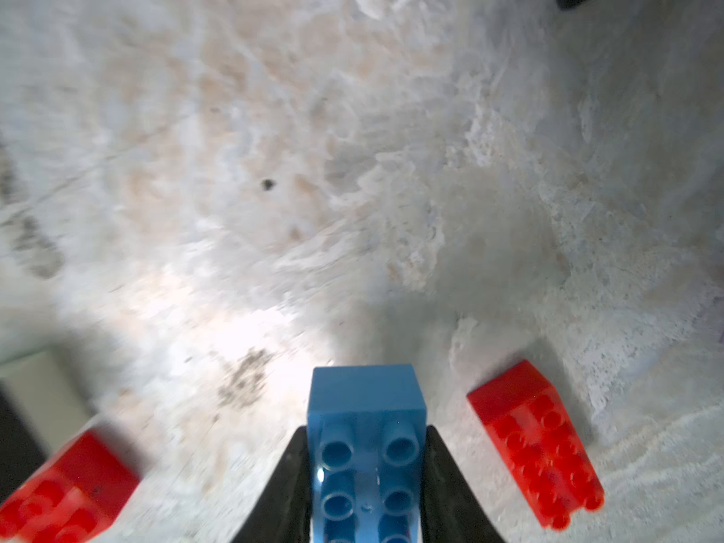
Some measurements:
<question>The blue oblong lego brick seen at [365, 446] is how far from the camera? Measure in inches. Round it.</question>
<answer>3 in</answer>
<question>distance camera point [186, 336]
Measure in inches. Round it.</question>
<answer>5 in</answer>
<question>From this vantage point, how far off is point [333, 434]? Measure in inches. Round it.</question>
<answer>3 in</answer>
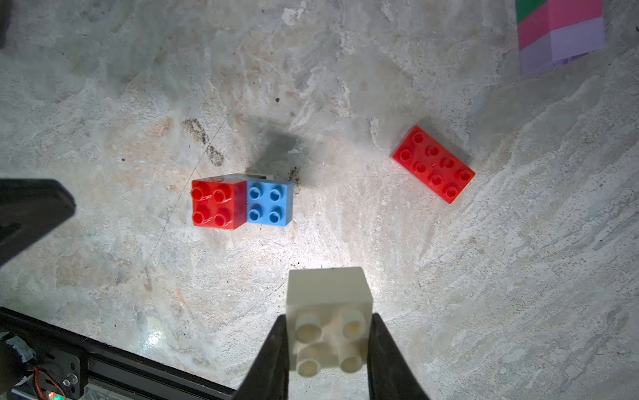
<question>The cream square brick seen at [328, 294] is how far from the camera? Measure in inches. Round it.</question>
<answer>3 in</answer>
<question>distance camera point [120, 16]
Measure in inches. Round it.</question>
<answer>9 in</answer>
<question>From this vantage point, how far off is the tabletop seen at [345, 104]? Measure in inches. Round it.</question>
<answer>8 in</answer>
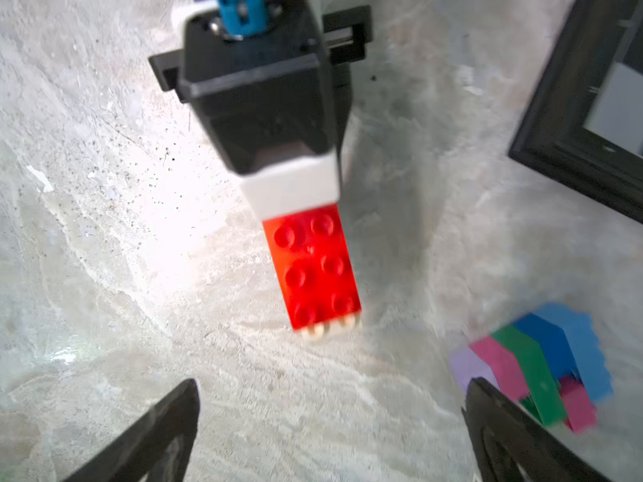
<question>The red brick seen at [316, 272] is how far from the camera? Measure in inches. Round it.</question>
<answer>5 in</answer>
<question>distance camera the blue plug seen at [241, 17]
Measure in inches. Round it.</question>
<answer>3 in</answer>
<question>From this vantage point, how far off is point [498, 340]? Measure in inches. Round it.</question>
<answer>8 in</answer>
